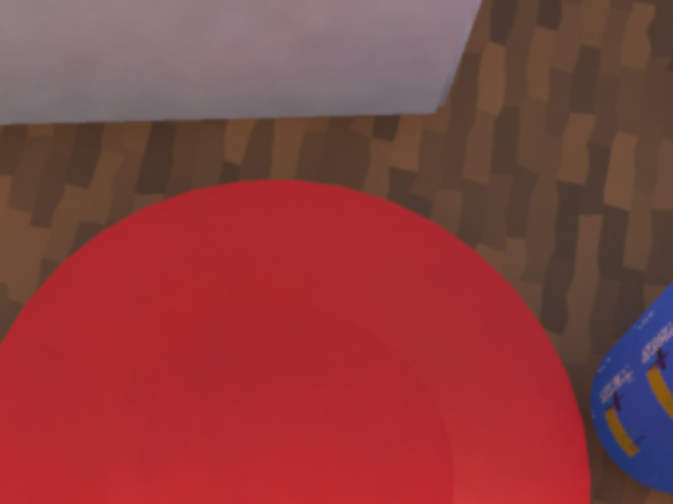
Q: Find the distance between the plate at (278, 472) and the camera. Roughly is fine.
A: The camera's distance to the plate at (278, 472) comes out to 58 cm.
Q: How far is pixel (206, 265) from me, looking through this camera? Roughly is fine.
A: The camera is separated from pixel (206, 265) by 60 cm.
Q: Next, the distance between pixel (206, 265) and the plate at (278, 472). Roughly is fine.
A: A string stretched from pixel (206, 265) to the plate at (278, 472) would measure 9 cm.
Q: distance camera pixel (317, 399)
Roughly is fine.
A: Seen from the camera, pixel (317, 399) lies at a depth of 59 cm.
Q: camera to pixel (434, 476) distance pls
Roughly is fine.
A: The camera sees pixel (434, 476) at a depth of 59 cm.
Q: distance from camera to pixel (618, 66)? Roughly is fine.
A: By my estimate, pixel (618, 66) is 67 cm from the camera.
